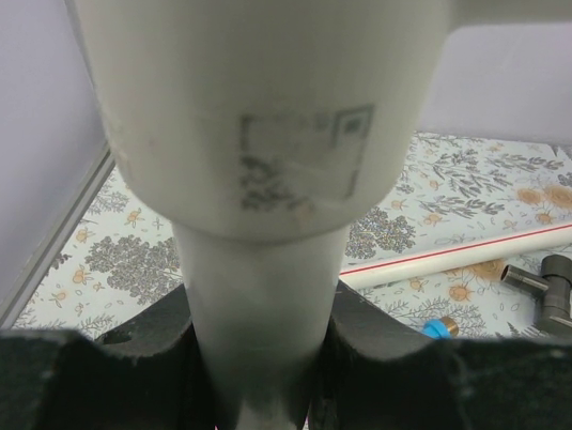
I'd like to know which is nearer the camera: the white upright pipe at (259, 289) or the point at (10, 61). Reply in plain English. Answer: In this photo, of the white upright pipe at (259, 289) and the point at (10, 61), the one closer to the camera is the white upright pipe at (259, 289).
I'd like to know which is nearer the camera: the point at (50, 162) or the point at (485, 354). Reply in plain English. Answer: In this photo, of the point at (50, 162) and the point at (485, 354), the one closer to the camera is the point at (485, 354).
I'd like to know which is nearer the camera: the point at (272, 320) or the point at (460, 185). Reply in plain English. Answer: In this photo, of the point at (272, 320) and the point at (460, 185), the one closer to the camera is the point at (272, 320).
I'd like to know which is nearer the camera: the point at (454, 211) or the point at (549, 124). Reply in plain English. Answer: In this photo, of the point at (454, 211) and the point at (549, 124), the one closer to the camera is the point at (454, 211).
